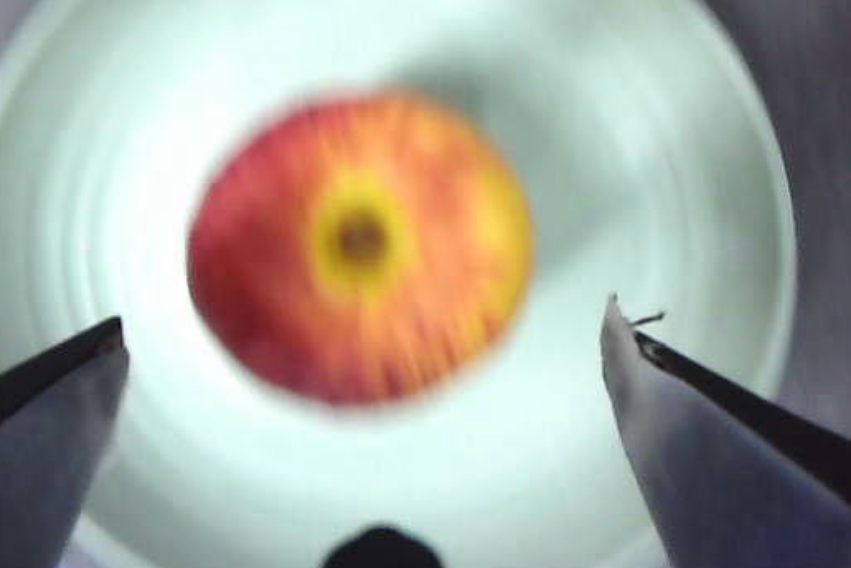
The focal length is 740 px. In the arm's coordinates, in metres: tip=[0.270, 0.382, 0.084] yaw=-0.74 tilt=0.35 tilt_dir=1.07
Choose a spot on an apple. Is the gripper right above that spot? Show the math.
Apple: pixel (358, 245)
Going straight down, the gripper lands at: (372, 333)
Gap right in the image: about -0.003 m
Gap up in the image: about 0.016 m
Image right, in the arm's axes = (cos(yaw), sin(yaw)) = (cos(-0.74), sin(-0.74)) = (0.738, -0.674)
Image up, in the arm's axes = (-sin(yaw), cos(yaw)) = (0.674, 0.738)
Move = gap right * image right + gap up * image up = -0.003 * (0.738, -0.674) + 0.016 * (0.674, 0.738) = (0.009, 0.014) m
Goal = tip + move = (0.270, 0.382) + (0.009, 0.014) = (0.279, 0.396) m
Distance to move = sqrt(0.009^2 + 0.014^2) = 0.017 m
Lined up (within 0.02 m)? 0.017 < 0.02, so yes
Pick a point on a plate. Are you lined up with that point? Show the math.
Plate: pixel (126, 47)
Going straight down, the gripper lands at: (372, 333)
Gap right in the image: about -0.071 m
Gap up in the image: about 0.061 m
Image right, in the arm's axes = (cos(yaw), sin(yaw)) = (cos(-0.74), sin(-0.74)) = (0.738, -0.674)
Image up, in the arm's axes = (-sin(yaw), cos(yaw)) = (0.674, 0.738)
Move = gap right * image right + gap up * image up = -0.071 * (0.738, -0.674) + 0.061 * (0.674, 0.738) = (-0.011, 0.093) m
Goal = tip + move = (0.270, 0.382) + (-0.011, 0.093) = (0.259, 0.475) m
Distance to move = sqrt((-0.011)^2 + 0.093^2) = 0.094 m
Lined up (within 0.02 m)? 0.094 >= 0.02, so no
